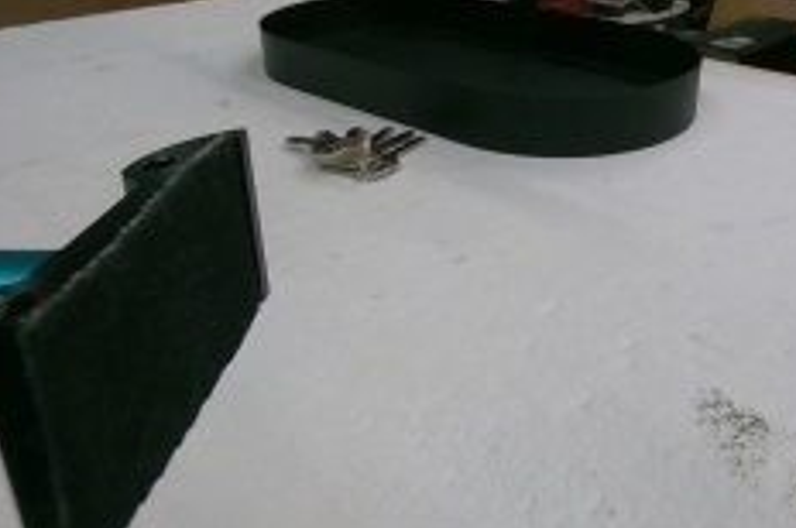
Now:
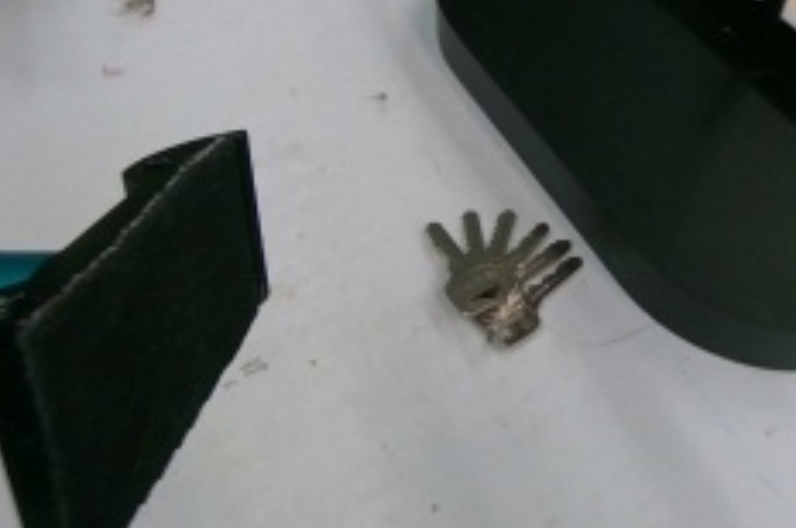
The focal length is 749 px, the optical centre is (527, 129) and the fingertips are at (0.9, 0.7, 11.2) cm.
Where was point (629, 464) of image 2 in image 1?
[501, 207]
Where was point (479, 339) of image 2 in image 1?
[348, 180]
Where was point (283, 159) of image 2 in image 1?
[142, 136]
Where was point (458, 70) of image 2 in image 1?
[288, 81]
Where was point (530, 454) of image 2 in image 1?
[412, 218]
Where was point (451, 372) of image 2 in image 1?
[327, 197]
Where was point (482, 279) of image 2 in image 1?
[343, 152]
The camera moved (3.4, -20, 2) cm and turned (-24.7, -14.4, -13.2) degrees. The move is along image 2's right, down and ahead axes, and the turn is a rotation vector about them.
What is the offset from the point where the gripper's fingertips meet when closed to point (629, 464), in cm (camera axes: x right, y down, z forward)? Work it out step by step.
In image 1: (501, 207)
Lens distortion: small
With the camera's turn undone = (501, 207) rotated by (24.7, 14.4, 13.2) degrees = (718, -112)
Shift in y = -112 - 464 = -576 px
Pixels from centre = -112 - 129 = -241 px
Depth = (focal length * move down - pixels from centre * move ahead) / shift = (749 * (-20) - (-241) * 2) / (-576) = (-14980 - (-482)) / (-576) = -14498 / (-576) = 25.2 cm
Right of the camera = (x - centre x) * depth / focal length = (629 - 527) * 25.2 / 749 = 3.4 cm
Down from the camera = (y - centre y) * depth / focal length = (464 - 129) * 25.2 / 749 = 11.3 cm
From the fingertips = (right, down, depth) - fingertips = (3.4, 11.3, 25.2) - (0.9, 0.7, 11.2) = (2.5, 10.6, 14.0) cm
Between the fingers? no
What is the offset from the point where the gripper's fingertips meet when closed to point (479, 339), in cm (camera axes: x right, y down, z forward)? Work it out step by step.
In image 1: (348, 180)
Lens distortion: small
With the camera's turn undone = (348, 180) rotated by (24.7, 14.4, 13.2) degrees = (567, -174)
Shift in y = -174 - 339 = -513 px
Pixels from centre = -174 - 129 = -303 px
Depth = (focal length * move down - pixels from centre * move ahead) / shift = (749 * (-20) - (-303) * 2) / (-513) = (-14980 - (-606)) / (-513) = -14374 / (-513) = 28.0 cm
Right of the camera = (x - centre x) * depth / focal length = (479 - 527) * 28.0 / 749 = -1.8 cm
Down from the camera = (y - centre y) * depth / focal length = (339 - 129) * 28.0 / 749 = 7.9 cm
From the fingertips = (right, down, depth) - fingertips = (-1.8, 7.9, 28.0) - (0.9, 0.7, 11.2) = (-2.7, 7.2, 16.8) cm
Between the fingers? no
